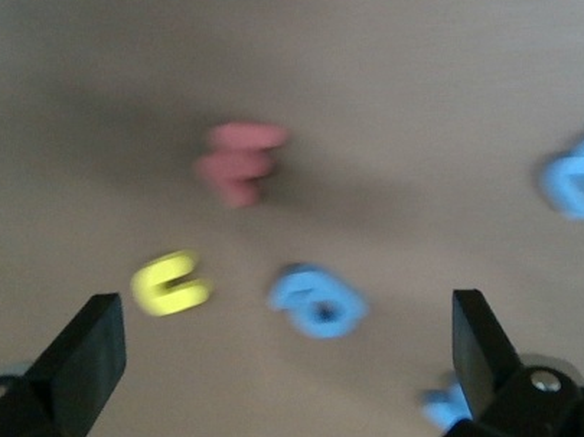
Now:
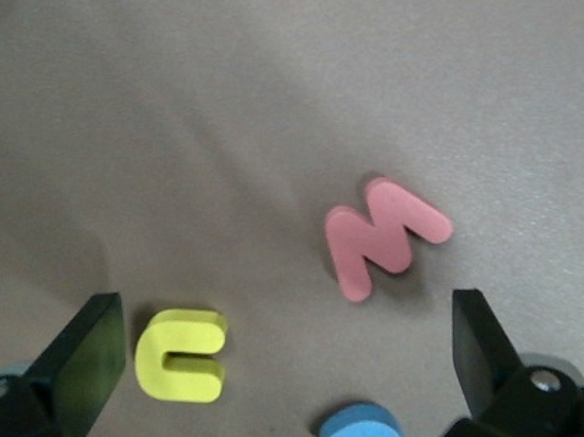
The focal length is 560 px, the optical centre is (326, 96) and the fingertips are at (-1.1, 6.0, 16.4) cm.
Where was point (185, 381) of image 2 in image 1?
[179, 296]
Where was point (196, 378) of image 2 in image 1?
[187, 292]
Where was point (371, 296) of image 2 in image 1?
[263, 198]
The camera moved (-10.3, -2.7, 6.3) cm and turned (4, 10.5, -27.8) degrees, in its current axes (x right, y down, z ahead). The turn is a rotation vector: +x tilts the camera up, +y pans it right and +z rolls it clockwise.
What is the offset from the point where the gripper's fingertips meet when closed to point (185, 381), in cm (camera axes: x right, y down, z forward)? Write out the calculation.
In image 1: (179, 296)
Lens distortion: small
Without the rotation = (179, 296) rotated by (-4, -10.5, 27.8) degrees = (-37, 230)
Disparity in x = -37 − 185 = -222 px
Pixels from centre = -37 − 326 = -363 px
Depth = (focal length × move right − pixels from centre × move ahead) ÷ disparity = (560 × (-10.3) − (-363) × 6.3) ÷ (-222) = (-5768 − (-2286.9)) ÷ (-222) = -3481.1 ÷ (-222) = 15.7 cm
Right of the camera = (x − centre x) × depth ÷ focal length = (185 − 326) × 15.7 ÷ 560 = -4.0 cm
Down from the camera = (y − centre y) × depth ÷ focal length = (381 − 96) × 15.7 ÷ 560 = 8.0 cm
From the fingertips = (right, down, depth) − fingertips = (-4.0, 8.0, 15.7) − (-1.1, 6.0, 16.4) = (-2.9, 2.0, -0.7) cm
If I closed now, would that point be between the fingertips? no
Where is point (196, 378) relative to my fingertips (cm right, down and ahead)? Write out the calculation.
In image 1: (187, 292)
Lens distortion: small
Without the rotation = (187, 292) rotated by (-4, -10.5, 27.8) degrees = (-26, 230)
Disparity in x = -26 − 196 = -222 px
Pixels from centre = -26 − 326 = -352 px
Depth = (focal length × move right − pixels from centre × move ahead) ÷ disparity = (560 × (-10.3) − (-352) × 6.3) ÷ (-222) = (-5768 − (-2217.6)) ÷ (-222) = -3550.4 ÷ (-222) = 16.0 cm
Right of the camera = (x − centre x) × depth ÷ focal length = (196 − 326) × 16.0 ÷ 560 = -3.7 cm
Down from the camera = (y − centre y) × depth ÷ focal length = (378 − 96) × 16.0 ÷ 560 = 8.1 cm
From the fingertips = (right, down, depth) − fingertips = (-3.7, 8.1, 16.0) − (-1.1, 6.0, 16.4) = (-2.6, 2.1, -0.4) cm
If I closed now, would that point be between the fingertips? no
